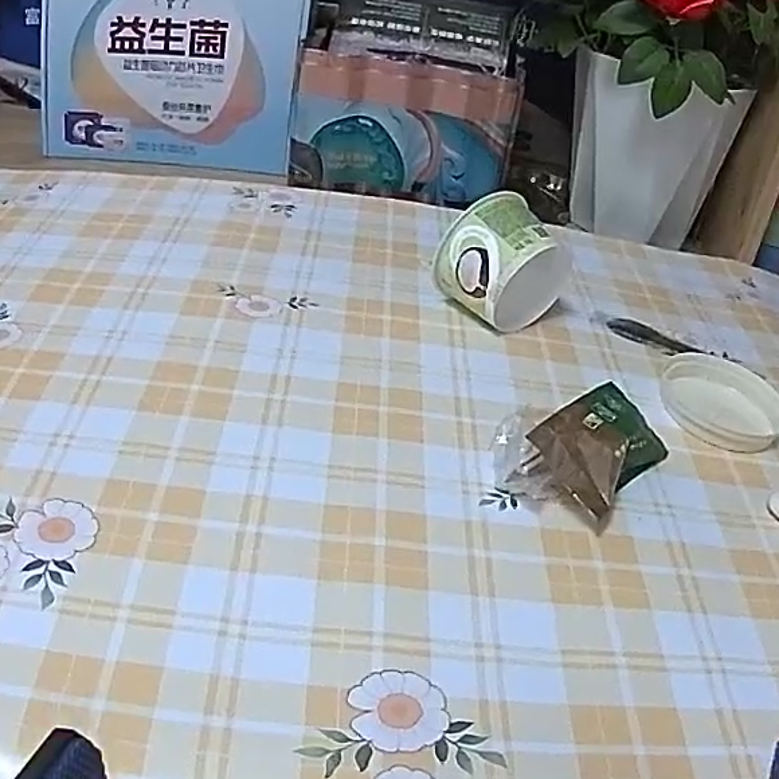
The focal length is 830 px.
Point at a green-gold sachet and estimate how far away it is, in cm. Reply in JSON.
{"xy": [594, 449], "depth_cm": 40.4}
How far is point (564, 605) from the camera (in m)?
0.366
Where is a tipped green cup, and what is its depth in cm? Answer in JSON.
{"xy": [502, 261], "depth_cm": 49.5}
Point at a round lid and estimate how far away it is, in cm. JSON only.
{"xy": [724, 402], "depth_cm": 53.1}
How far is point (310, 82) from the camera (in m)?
0.652
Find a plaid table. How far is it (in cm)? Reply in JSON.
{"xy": [171, 543], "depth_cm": 35.1}
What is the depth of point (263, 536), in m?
0.365
